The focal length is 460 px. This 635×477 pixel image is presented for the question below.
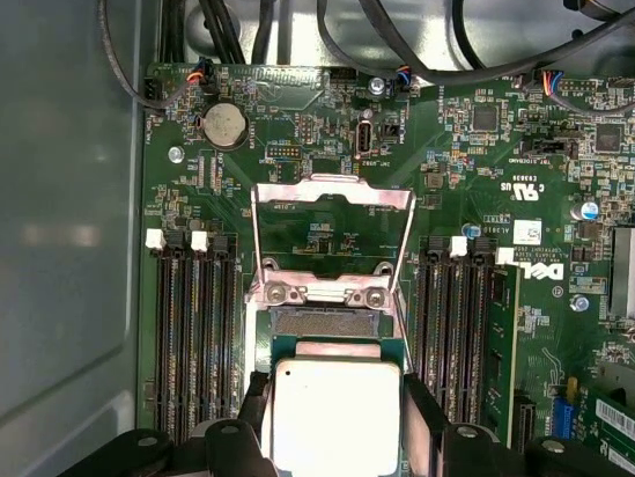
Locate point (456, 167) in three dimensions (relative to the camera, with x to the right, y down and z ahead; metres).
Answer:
(0.066, -0.034, 0.220)

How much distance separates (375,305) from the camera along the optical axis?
216mm

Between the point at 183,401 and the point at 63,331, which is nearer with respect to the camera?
the point at 63,331

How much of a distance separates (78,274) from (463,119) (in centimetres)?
18.2

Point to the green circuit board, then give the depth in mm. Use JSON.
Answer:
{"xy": [293, 123], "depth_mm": 221}

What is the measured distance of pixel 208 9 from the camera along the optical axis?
0.747 feet

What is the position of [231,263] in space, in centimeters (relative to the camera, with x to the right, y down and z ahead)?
(-4.1, 1.2, 22.0)

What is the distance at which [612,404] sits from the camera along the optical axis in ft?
0.606

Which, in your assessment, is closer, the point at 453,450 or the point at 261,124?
the point at 453,450

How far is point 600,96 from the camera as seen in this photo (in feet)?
0.717

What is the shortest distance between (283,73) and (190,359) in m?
0.146

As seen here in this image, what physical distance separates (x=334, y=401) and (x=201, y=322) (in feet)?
0.313

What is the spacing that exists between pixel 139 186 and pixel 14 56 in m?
0.094

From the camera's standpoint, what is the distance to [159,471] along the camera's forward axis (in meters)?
0.095

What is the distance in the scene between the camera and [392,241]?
0.727 ft

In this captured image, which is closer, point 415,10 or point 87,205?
point 87,205

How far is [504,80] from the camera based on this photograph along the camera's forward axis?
0.718 feet

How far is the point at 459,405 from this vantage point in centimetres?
22.1
